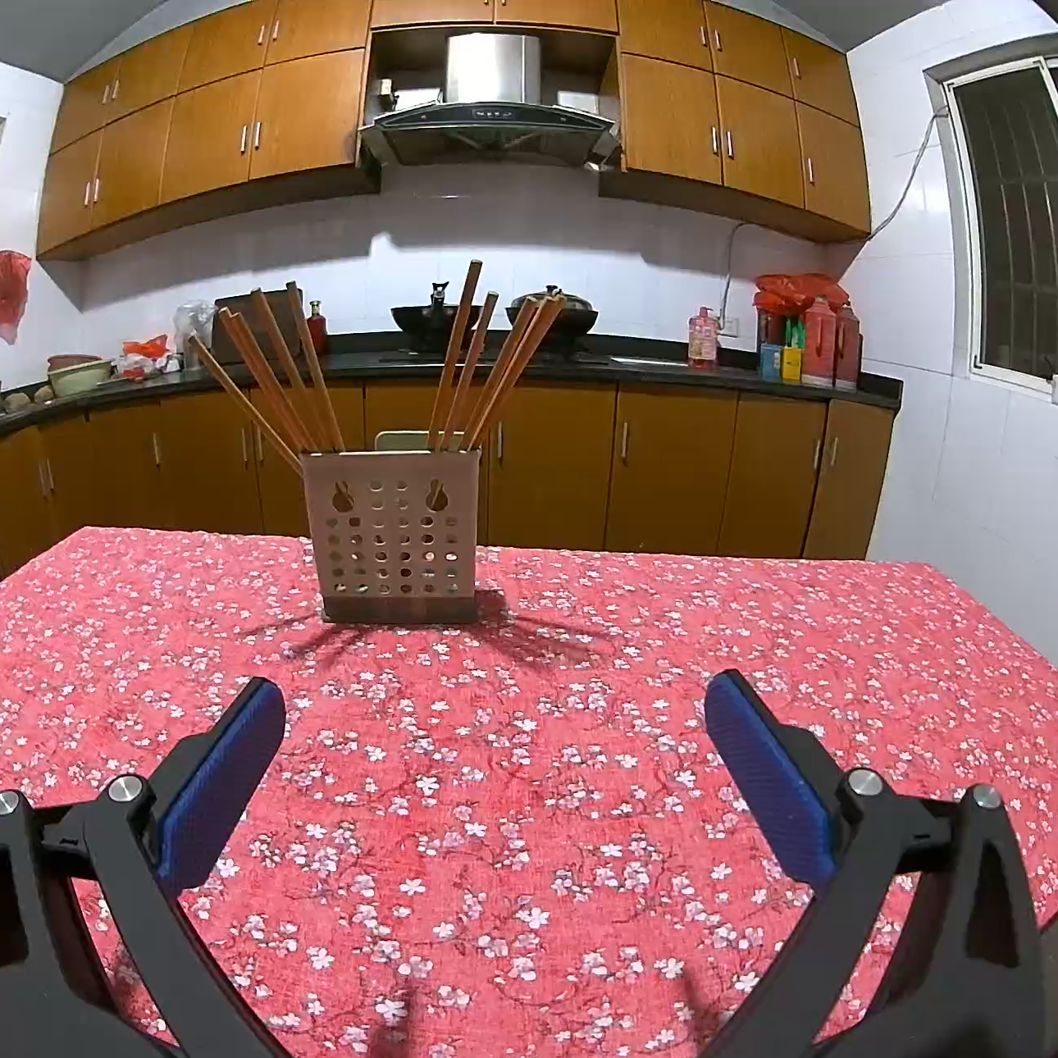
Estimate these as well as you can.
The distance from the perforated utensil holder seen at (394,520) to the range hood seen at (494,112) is 159.4 centimeters.
